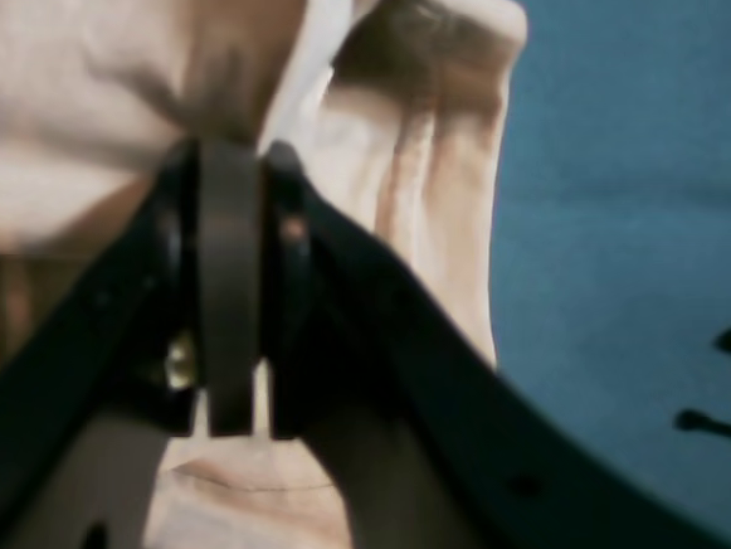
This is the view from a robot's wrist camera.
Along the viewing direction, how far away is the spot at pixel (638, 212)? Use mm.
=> 204
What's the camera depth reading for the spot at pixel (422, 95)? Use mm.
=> 188
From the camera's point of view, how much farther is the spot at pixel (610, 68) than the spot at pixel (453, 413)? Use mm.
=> 129
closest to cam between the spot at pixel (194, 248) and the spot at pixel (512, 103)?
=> spot at pixel (194, 248)
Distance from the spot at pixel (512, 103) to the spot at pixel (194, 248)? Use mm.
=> 129
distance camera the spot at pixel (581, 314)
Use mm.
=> 207
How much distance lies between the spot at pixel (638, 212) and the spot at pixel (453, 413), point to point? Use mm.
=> 154
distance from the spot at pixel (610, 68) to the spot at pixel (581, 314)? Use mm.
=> 68
